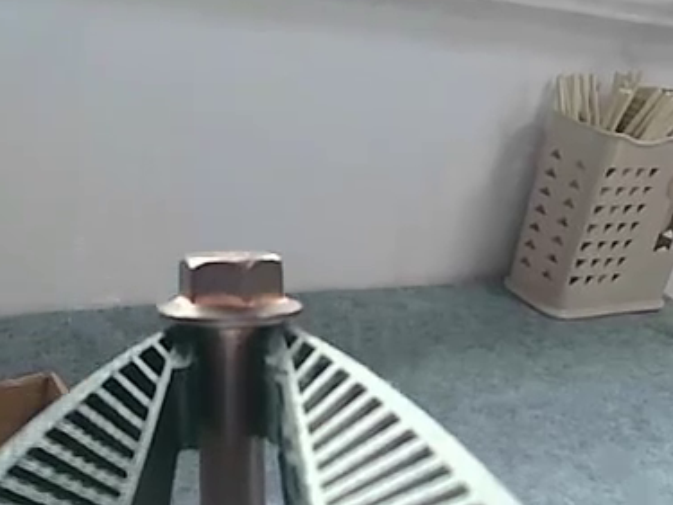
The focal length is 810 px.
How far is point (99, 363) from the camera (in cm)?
48.6
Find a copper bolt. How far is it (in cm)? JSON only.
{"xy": [230, 455], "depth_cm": 11.2}
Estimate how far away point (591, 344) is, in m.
0.64
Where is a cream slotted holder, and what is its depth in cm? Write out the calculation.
Location: (612, 212)
Edge pixels: (586, 315), (634, 139)
Span in pixels = sqrt((634 - 586)^2 + (315 - 139)^2) = 182 px
Actual span: about 15.5 cm
Depth = focal length * actual span / span in pixels = 810 * 15.5 / 182 = 69.0 cm
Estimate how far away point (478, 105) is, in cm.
61.8
